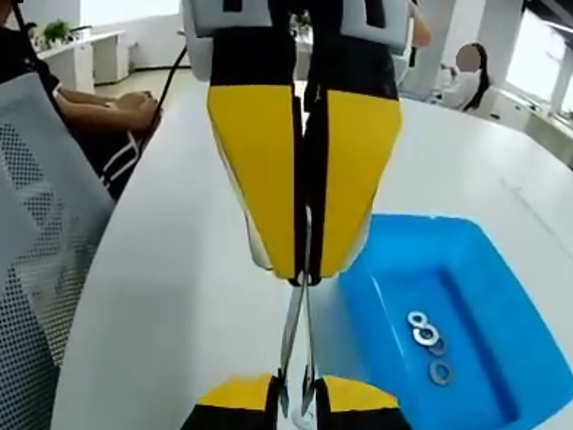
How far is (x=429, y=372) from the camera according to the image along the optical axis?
0.547ft

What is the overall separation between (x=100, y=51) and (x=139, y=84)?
2.635 feet

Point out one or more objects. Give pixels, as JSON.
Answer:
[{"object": "tweezers", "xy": [290, 337]}]

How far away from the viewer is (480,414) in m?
0.140

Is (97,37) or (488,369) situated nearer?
(488,369)

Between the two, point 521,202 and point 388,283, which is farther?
point 521,202

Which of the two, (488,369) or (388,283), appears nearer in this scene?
(488,369)

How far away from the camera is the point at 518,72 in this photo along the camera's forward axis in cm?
347.1

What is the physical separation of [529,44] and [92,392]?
5.717 m

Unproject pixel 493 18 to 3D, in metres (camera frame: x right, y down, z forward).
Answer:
(2.716, -2.749, 2.848)

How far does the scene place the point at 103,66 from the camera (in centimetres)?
326.2

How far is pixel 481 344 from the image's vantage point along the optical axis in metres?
0.183

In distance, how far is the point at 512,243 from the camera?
30.4cm

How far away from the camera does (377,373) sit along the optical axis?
15.2 cm

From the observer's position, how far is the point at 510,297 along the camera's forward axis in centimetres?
17.3

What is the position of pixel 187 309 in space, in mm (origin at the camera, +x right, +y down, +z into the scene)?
(-67, 62, 193)

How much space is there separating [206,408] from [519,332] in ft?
0.673

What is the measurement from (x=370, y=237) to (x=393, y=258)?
34mm
